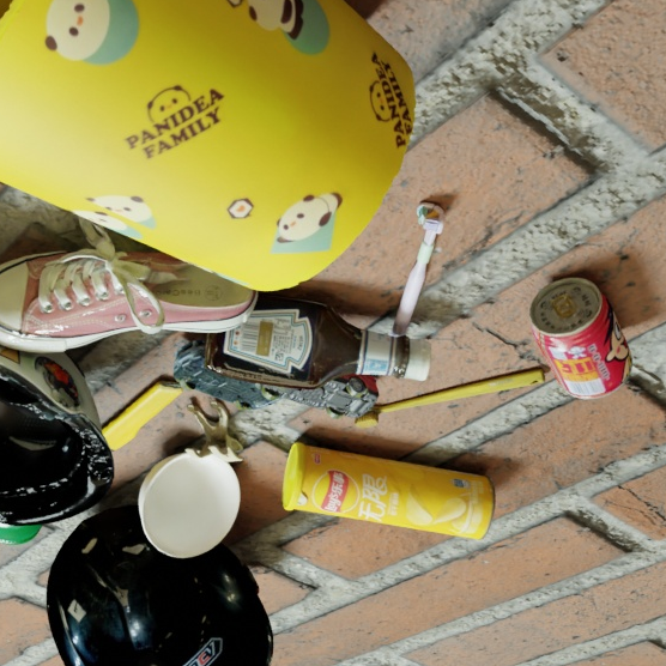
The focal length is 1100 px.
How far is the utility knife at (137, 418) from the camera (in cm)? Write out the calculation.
Edges: (106, 443), (177, 382)
True span parallel to the image plane ~ 9.6 cm
Span in the image = sqrt((177 - 106)**2 + (443 - 382)**2) = 94 px
Distance from the camera = focal length * true span / span in the image = 1100 * 9.6 / 94 = 112.3 cm
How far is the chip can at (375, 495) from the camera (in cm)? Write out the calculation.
Edges: (283, 474), (494, 509)
True span parallel to the image plane ~ 22.4 cm
Span in the image = sqrt((494 - 283)**2 + (509 - 474)**2) = 214 px
Distance from the camera = focal length * true span / span in the image = 1100 * 22.4 / 214 = 115.1 cm
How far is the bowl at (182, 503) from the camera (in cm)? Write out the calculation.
Edges: (189, 449), (188, 558)
True span parallel to the image plane ~ 11.8 cm
Span in the image = sqrt((189 - 188)**2 + (558 - 449)**2) = 109 px
Distance from the camera = focal length * true span / span in the image = 1100 * 11.8 / 109 = 119.1 cm
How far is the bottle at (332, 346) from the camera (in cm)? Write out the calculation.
Edges: (204, 338), (428, 375)
True span parallel to the image plane ~ 19.9 cm
Span in the image = sqrt((428 - 204)**2 + (375 - 338)**2) = 227 px
Distance from the camera = focal length * true span / span in the image = 1100 * 19.9 / 227 = 96.4 cm
